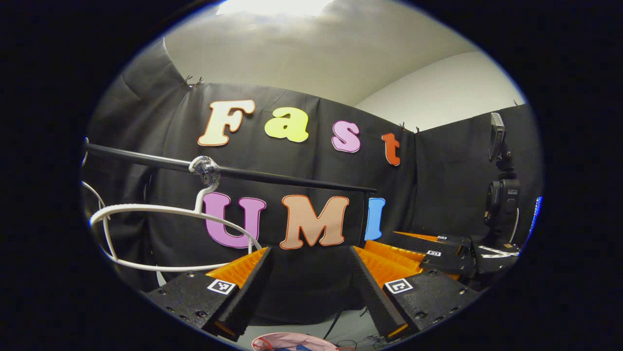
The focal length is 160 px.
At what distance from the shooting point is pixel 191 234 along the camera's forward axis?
19.92 inches

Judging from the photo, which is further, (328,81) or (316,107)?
(328,81)

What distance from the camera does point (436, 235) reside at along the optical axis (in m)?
0.736

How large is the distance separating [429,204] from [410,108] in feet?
3.962

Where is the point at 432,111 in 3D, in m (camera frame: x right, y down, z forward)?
(1.199, -0.743, 1.058)

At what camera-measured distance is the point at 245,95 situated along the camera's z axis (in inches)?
27.14

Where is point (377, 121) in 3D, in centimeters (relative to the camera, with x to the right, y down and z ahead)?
(48.0, -46.6, 98.5)

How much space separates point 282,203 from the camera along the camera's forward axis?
0.655 m

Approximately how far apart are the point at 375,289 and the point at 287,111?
2.732ft

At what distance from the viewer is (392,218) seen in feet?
2.797

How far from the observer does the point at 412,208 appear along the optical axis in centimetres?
91.6

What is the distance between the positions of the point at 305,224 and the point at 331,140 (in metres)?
0.501

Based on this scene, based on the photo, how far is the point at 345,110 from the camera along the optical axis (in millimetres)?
886

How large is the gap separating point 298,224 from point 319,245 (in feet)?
0.572

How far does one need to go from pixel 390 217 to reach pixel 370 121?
0.726 metres

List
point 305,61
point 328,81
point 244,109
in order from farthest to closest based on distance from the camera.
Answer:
point 328,81 → point 305,61 → point 244,109

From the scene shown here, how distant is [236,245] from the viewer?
576 mm

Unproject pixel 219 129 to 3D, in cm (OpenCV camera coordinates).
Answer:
(-43.4, -26.0, 61.2)

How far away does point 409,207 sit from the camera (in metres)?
0.914

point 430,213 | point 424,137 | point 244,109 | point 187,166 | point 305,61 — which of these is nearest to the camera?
point 187,166

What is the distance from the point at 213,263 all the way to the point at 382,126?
1.389 meters

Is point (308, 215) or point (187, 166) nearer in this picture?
point (187, 166)

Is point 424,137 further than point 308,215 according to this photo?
Yes
